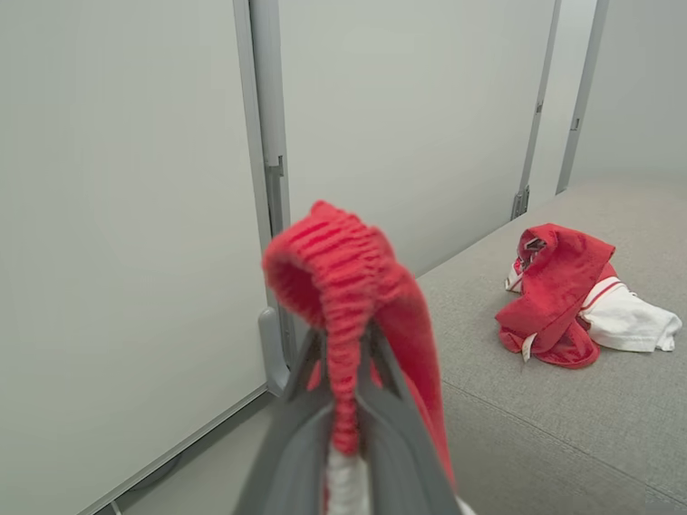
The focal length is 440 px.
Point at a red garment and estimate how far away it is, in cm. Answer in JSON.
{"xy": [562, 257], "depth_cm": 47.5}
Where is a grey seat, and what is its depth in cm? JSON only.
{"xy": [634, 440], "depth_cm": 40.0}
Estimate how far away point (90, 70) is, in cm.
47.3
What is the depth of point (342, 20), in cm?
71.2
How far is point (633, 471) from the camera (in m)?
0.39
